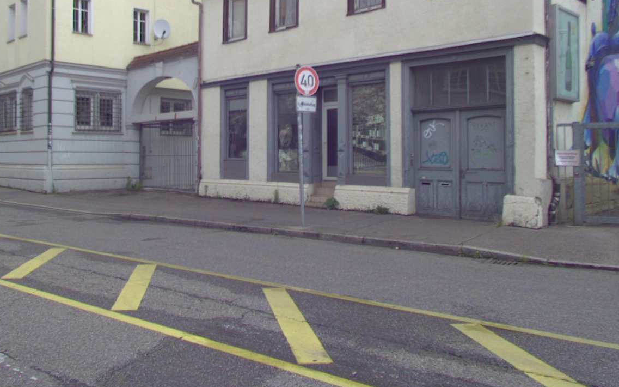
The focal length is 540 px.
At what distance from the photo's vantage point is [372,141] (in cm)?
1367

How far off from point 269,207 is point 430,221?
438cm

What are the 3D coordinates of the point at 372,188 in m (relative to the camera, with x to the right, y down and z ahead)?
(1.46, -0.13, 13.43)

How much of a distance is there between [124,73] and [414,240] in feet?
47.2

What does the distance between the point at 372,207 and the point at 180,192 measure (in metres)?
8.66

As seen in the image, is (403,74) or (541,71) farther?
(403,74)

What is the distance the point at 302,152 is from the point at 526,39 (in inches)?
241

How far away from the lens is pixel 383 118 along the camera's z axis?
13.5 m

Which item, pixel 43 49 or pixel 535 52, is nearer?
pixel 535 52

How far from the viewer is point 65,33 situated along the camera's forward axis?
701 inches

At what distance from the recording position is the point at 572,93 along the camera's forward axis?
12.2 m

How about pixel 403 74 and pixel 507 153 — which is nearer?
pixel 507 153

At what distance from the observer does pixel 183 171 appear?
22.3 meters

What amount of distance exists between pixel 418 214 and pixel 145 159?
11.7m

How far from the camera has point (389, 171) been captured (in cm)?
1328

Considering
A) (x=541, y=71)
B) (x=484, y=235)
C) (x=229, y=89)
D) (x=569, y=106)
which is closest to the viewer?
(x=484, y=235)

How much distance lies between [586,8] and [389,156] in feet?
18.1

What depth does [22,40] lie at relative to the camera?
18445 mm

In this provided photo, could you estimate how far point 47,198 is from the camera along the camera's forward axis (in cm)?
1720

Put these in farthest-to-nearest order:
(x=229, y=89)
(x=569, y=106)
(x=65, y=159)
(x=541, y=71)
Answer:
(x=65, y=159) → (x=229, y=89) → (x=569, y=106) → (x=541, y=71)

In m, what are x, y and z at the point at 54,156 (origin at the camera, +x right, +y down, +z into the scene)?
(-8.93, -1.22, 18.00)

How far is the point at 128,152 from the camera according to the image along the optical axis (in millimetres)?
20091

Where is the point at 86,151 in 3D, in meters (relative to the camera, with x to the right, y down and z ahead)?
(-8.13, -1.45, 18.91)
